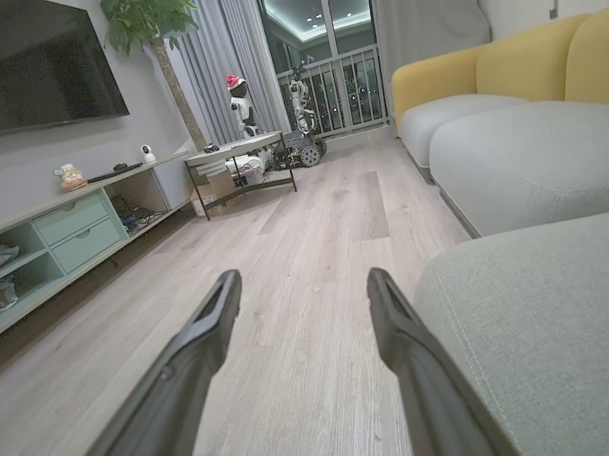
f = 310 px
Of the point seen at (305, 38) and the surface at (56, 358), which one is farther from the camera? The point seen at (305, 38)
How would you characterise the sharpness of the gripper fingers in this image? The gripper fingers in the foreground appear somewhat soft and blurred.
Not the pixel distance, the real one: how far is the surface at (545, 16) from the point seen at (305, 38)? 8.0 ft
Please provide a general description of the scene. The photo shows a living room with a pale wood-look floor, seen from a low viewpoint between two dark gripper fingers. A yellow and grey sofa stands on the right, while a wall-mounted television hangs above a low cabinet on the left. At the far end, robots, one of which wears a red and white hat, stand near a low table, grey curtains and a large window with a railing.
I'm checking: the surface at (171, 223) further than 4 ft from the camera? Yes
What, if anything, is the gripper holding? Nothing; the gripper is empty.
